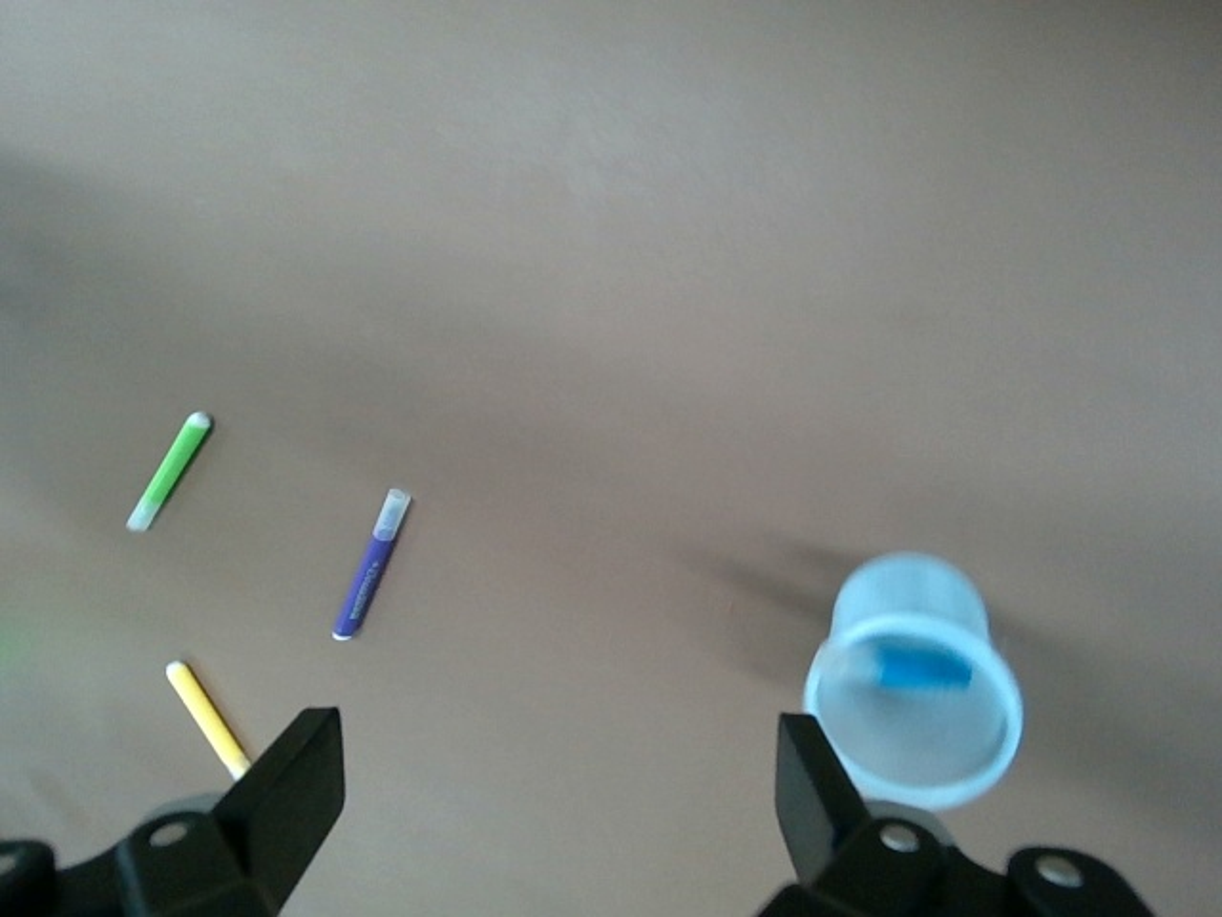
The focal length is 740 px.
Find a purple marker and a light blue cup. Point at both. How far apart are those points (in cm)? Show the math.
Purple marker: at (392, 514), depth ≈ 51.4 cm
Light blue cup: at (913, 698), depth ≈ 40.9 cm
Offset in the image plane ≈ 33.5 cm
Depth offset = 51.4 − 40.9 = 10.5 cm
Straight-line distance = √(offset in the image plane² + depth offset²) = √(33.5² + 10.5²) = 35.1 cm
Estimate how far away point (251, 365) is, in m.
0.55
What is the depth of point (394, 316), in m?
0.49
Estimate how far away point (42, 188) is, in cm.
58.8
